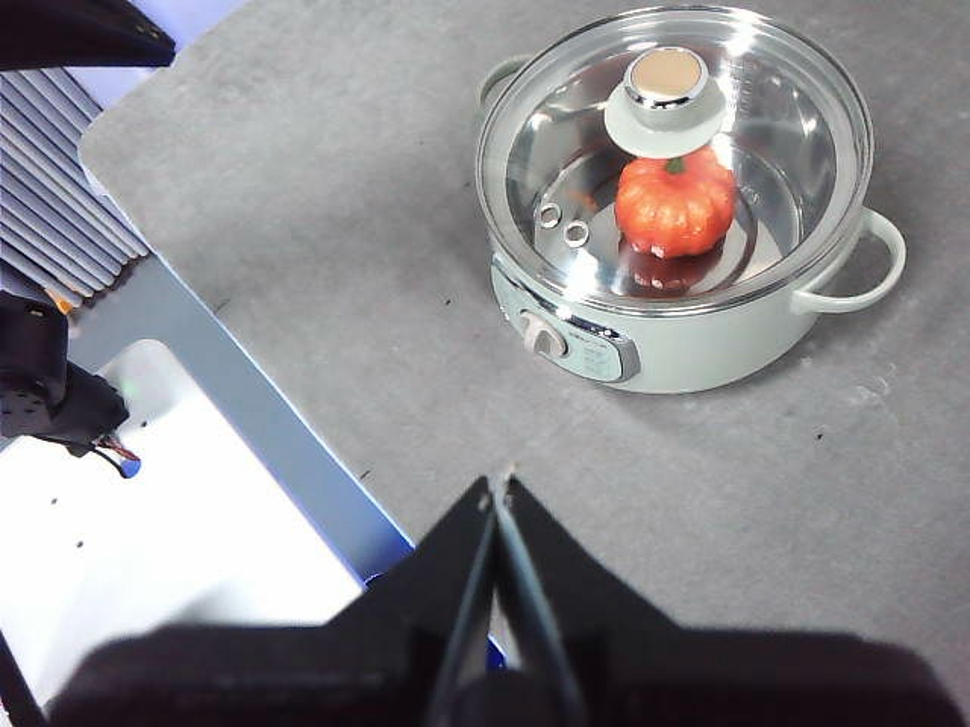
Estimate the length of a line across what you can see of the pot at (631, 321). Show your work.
Physical size ≈ 23.1 cm
Edges: (493, 248), (872, 144)
Apparent size = √((872 − 493)² + (248 − 144)²) = 393 px
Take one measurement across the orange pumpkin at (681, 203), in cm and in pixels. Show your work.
Physical size ≈ 7.9 cm
Edges: (615, 216), (734, 194)
Apparent size = √((734 − 615)² + (216 − 194)²) = 121 px
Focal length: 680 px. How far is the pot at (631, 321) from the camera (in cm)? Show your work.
Depth = focal length × physical size ÷ apparent size = 680 × 23.1 ÷ 393 = 40.0 cm
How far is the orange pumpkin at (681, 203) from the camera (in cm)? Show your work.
Depth = focal length × physical size ÷ apparent size = 680 × 7.9 ÷ 121 = 44.4 cm
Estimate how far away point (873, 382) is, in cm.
48.1
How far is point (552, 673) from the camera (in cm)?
7.9
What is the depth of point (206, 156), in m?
0.705
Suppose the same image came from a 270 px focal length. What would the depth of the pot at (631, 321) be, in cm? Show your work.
Depth = focal length × physical size ÷ apparent size = 270 × 23.1 ÷ 393 = 15.9 cm
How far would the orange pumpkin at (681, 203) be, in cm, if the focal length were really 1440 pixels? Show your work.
Depth = focal length × physical size ÷ apparent size = 1440 × 7.9 ÷ 121 = 94.0 cm
